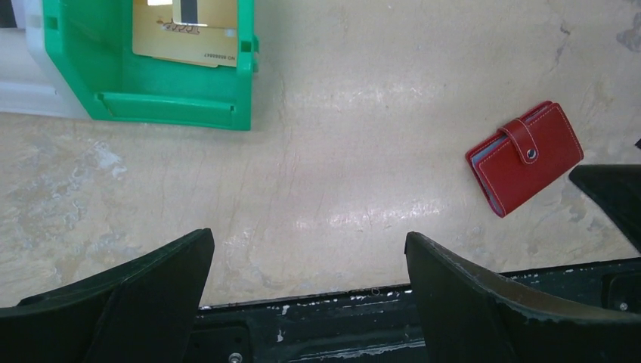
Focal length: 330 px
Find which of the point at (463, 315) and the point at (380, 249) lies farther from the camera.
the point at (380, 249)
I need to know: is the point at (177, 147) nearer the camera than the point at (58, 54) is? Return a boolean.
false
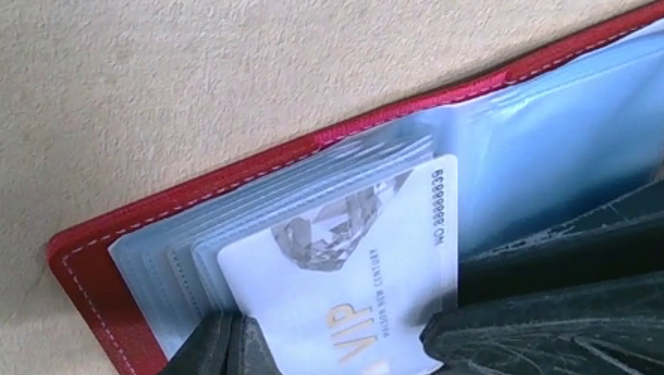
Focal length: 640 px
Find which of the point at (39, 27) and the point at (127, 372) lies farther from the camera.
the point at (127, 372)
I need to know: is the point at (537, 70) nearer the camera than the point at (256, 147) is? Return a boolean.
false
